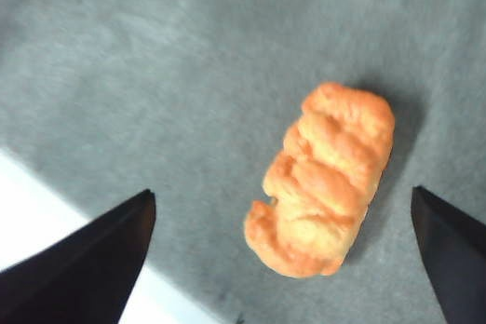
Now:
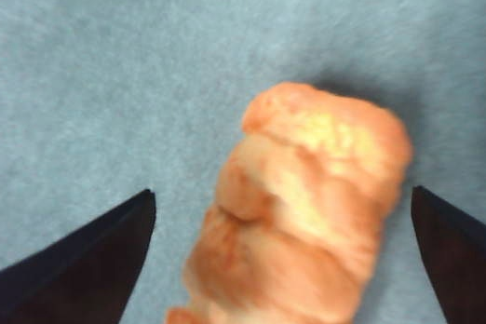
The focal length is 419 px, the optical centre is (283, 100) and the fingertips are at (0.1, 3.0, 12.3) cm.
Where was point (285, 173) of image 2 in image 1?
[317, 128]
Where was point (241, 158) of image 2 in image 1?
[298, 124]
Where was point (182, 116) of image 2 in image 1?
[274, 108]
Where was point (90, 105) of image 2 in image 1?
[224, 101]
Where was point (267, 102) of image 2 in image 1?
[316, 94]
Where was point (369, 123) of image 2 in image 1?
[368, 104]
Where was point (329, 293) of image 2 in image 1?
[337, 193]
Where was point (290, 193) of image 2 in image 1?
[320, 139]
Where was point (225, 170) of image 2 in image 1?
[290, 131]
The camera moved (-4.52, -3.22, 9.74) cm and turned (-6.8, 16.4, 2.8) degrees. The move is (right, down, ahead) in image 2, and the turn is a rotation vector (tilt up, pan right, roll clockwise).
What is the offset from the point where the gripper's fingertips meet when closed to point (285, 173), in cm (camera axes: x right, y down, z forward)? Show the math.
In image 1: (317, 128)
Lens distortion: small
Without the rotation = (317, 128) rotated by (6.8, -16.4, -2.8) degrees = (196, 79)
Parallax in y = 79 − 173 = -94 px
Pixels from centre = 79 − 100 = -21 px
Depth = (focal length × move down − pixels from centre × move ahead) ÷ parallax = (419 × (-3.22) − (-21) × 9.74) ÷ (-94) = (-1349.18 − (-204.54)) ÷ (-94) = -1144.64 ÷ (-94) = 12.2 cm
Right of the camera = (x − centre x) × depth ÷ focal length = (285 − 283) × 12.2 ÷ 419 = 0.1 cm
Down from the camera = (y − centre y) × depth ÷ focal length = (173 − 100) × 12.2 ÷ 419 = 2.1 cm
From the fingertips = (right, down, depth) − fingertips = (0.1, 2.1, 12.2) − (0.1, 3.0, 12.3) = (0.0, -0.9, -0.1) cm
Is that point where the fingertips would close? yes
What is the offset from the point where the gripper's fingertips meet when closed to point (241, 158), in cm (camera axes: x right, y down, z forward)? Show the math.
In image 1: (298, 124)
Lens distortion: small
Without the rotation = (298, 124) rotated by (6.8, -16.4, -2.8) degrees = (176, 76)
Parallax in y = 76 − 158 = -82 px
Pixels from centre = 76 − 100 = -24 px
Depth = (focal length × move down − pixels from centre × move ahead) ÷ parallax = (419 × (-3.22) − (-24) × 9.74) ÷ (-82) = (-1349.18 − (-233.76)) ÷ (-82) = -1115.42 ÷ (-82) = 13.6 cm
Right of the camera = (x − centre x) × depth ÷ focal length = (241 − 283) × 13.6 ÷ 419 = -1.4 cm
Down from the camera = (y − centre y) × depth ÷ focal length = (158 − 100) × 13.6 ÷ 419 = 1.9 cm
From the fingertips = (right, down, depth) − fingertips = (-1.4, 1.9, 13.6) − (0.1, 3.0, 12.3) = (-1.5, -1.1, 1.3) cm
Is that point where the fingertips would close? no
